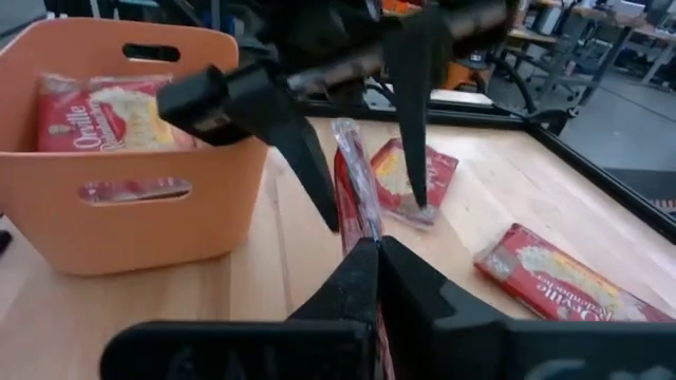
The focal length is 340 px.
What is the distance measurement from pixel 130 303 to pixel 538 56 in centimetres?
429.9

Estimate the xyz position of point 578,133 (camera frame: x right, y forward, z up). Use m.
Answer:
(2.176, 3.088, 0.528)

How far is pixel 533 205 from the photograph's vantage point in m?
0.44

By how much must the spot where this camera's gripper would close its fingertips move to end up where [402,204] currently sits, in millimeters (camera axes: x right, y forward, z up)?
(59, 265, 4)

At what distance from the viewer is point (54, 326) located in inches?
8.62

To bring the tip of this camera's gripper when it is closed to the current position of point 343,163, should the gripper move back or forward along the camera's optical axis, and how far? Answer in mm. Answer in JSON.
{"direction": "forward", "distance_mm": 22}

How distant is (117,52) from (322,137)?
0.860 ft

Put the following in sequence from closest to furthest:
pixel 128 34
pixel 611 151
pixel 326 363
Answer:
pixel 326 363 → pixel 128 34 → pixel 611 151

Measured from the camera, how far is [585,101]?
3.54 metres

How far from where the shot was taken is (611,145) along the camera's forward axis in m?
2.98

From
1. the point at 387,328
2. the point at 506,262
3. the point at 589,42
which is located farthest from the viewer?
the point at 589,42

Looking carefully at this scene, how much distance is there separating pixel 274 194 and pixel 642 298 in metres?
0.39

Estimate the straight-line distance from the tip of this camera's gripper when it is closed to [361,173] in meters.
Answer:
0.03

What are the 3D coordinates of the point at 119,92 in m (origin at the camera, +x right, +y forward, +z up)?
(-0.199, 0.307, 0.090)

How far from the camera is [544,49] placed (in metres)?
3.35

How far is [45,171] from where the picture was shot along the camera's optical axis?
180 mm

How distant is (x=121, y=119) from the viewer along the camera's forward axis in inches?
11.13

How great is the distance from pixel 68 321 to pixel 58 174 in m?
0.11

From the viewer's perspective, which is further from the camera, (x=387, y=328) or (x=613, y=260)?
(x=613, y=260)

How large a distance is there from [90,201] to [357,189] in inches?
7.31

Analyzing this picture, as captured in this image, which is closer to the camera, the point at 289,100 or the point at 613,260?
the point at 289,100

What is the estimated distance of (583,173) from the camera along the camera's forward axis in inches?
21.37

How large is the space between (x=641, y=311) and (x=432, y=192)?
21.5 centimetres

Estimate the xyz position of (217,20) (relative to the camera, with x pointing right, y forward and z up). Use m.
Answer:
(-0.847, 2.342, 1.180)

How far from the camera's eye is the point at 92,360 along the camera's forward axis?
207 millimetres

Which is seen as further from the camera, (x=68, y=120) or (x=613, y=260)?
(x=613, y=260)

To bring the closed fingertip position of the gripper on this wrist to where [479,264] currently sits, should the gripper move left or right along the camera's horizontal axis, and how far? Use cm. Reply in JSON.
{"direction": "right", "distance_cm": 12.0}
